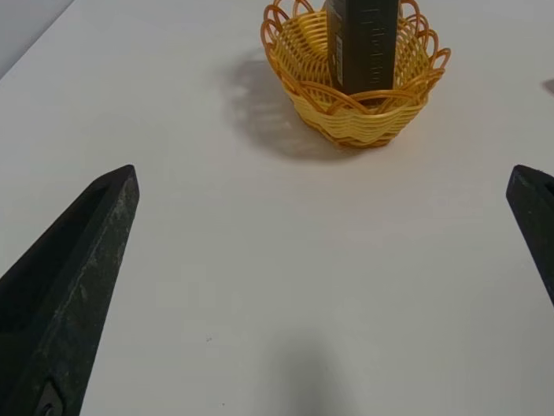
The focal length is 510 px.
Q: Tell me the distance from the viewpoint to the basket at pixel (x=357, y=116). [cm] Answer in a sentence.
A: The estimated depth of the basket at pixel (x=357, y=116) from the camera is 29.2 cm.
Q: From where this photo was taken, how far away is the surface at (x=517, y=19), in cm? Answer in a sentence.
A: Measured from the camera, the surface at (x=517, y=19) is 48.7 cm away.
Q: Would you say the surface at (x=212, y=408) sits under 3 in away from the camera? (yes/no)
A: no
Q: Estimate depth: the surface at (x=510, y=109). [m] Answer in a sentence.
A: The z-distance from the camera to the surface at (x=510, y=109) is 0.362 m.
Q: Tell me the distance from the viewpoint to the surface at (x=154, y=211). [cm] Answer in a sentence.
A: The z-distance from the camera to the surface at (x=154, y=211) is 29.6 cm.
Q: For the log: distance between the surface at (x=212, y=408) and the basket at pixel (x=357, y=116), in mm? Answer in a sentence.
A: The surface at (x=212, y=408) and the basket at pixel (x=357, y=116) are 174 mm apart.
